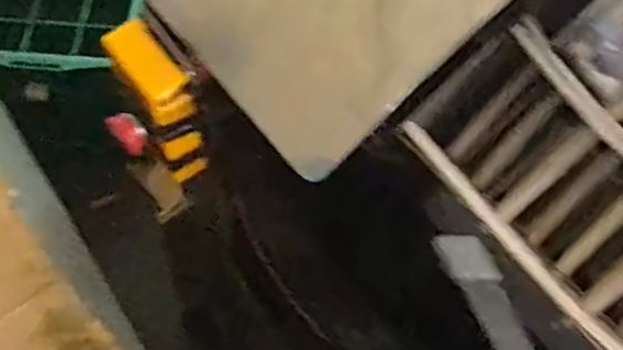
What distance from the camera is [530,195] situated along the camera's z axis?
1.647 ft

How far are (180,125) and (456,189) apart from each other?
0.222 metres

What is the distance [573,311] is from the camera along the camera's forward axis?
0.480 metres

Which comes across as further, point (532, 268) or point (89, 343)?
point (89, 343)

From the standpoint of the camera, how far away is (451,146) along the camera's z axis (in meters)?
0.559

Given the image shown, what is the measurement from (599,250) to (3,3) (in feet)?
3.769

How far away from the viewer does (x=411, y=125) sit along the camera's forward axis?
51.1 centimetres

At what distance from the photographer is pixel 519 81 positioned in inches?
21.31

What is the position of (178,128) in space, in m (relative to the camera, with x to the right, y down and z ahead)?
(-0.108, -0.037, 0.577)

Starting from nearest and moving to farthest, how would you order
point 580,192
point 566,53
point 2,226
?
point 566,53 < point 580,192 < point 2,226

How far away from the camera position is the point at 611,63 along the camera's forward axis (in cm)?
46.6

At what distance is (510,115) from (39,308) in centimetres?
39.7

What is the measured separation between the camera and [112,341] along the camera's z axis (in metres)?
0.544

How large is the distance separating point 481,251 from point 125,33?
0.310m

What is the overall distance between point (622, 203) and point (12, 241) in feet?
1.556

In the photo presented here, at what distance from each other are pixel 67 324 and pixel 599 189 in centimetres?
40.8

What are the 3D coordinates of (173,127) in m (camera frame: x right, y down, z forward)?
(-0.111, -0.038, 0.573)

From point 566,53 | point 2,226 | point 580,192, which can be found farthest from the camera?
point 2,226

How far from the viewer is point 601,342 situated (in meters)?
0.474

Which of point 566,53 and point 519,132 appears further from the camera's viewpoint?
point 519,132

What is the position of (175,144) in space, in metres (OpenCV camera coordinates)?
(-0.114, -0.026, 0.595)

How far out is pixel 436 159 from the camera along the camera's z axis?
0.510m
